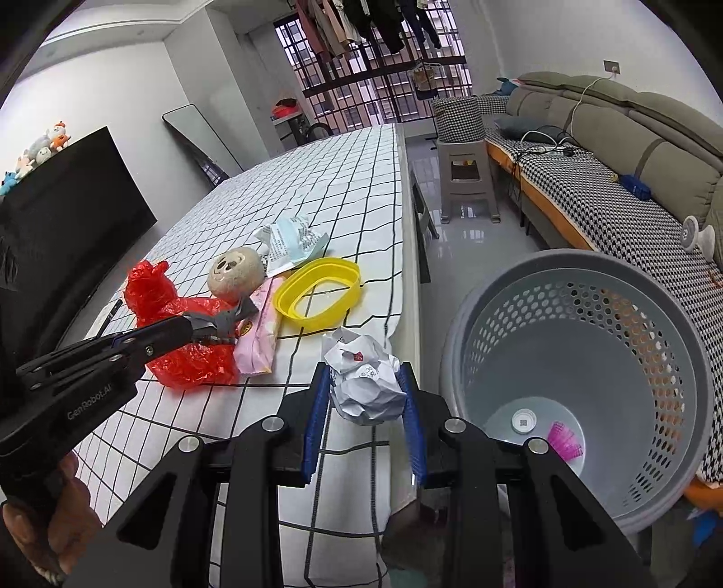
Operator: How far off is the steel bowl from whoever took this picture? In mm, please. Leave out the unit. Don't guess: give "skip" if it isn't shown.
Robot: skip
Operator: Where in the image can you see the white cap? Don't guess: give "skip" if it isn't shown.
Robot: <523, 421>
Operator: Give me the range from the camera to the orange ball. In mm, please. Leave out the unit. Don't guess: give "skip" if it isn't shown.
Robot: skip
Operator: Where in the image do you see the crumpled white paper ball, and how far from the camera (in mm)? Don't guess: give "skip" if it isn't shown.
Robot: <365, 385>, 104 mm
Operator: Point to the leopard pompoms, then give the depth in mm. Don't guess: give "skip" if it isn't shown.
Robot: skip
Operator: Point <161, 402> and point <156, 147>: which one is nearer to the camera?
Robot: point <161, 402>
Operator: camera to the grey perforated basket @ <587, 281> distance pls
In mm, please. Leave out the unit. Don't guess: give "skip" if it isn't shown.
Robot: 223
